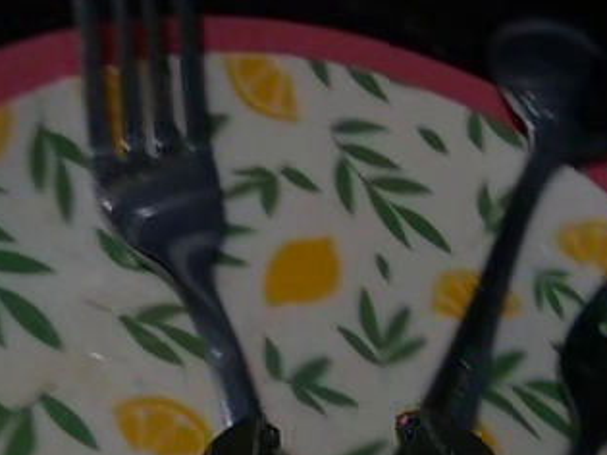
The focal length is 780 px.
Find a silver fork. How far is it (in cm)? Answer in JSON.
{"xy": [160, 193], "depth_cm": 13.7}
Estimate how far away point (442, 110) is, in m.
0.168
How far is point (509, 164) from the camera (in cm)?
16.7
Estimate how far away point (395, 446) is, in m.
0.131
